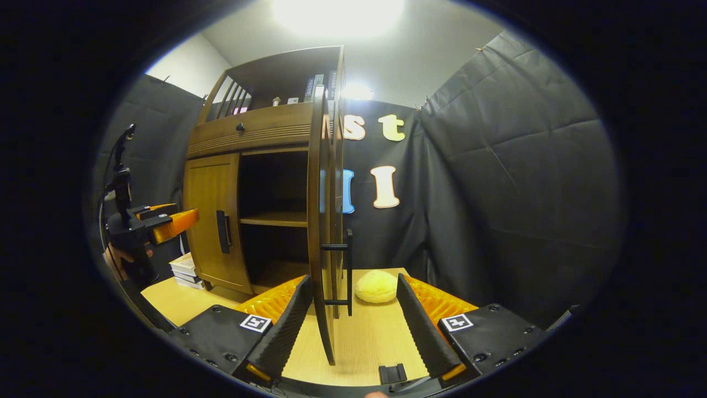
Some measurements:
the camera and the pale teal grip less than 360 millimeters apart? Not in frame.
